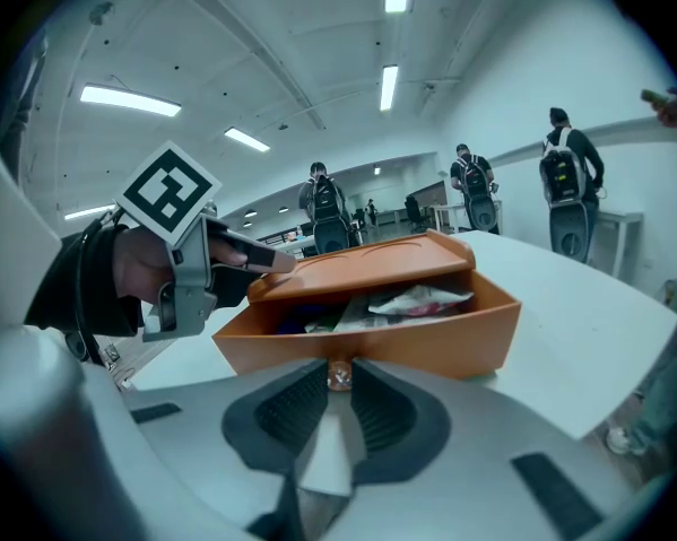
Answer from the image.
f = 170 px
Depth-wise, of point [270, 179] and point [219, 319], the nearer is point [219, 319].
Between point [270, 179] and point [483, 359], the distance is 5198 mm.
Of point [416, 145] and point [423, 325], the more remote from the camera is point [416, 145].
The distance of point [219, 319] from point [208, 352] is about 136 mm.
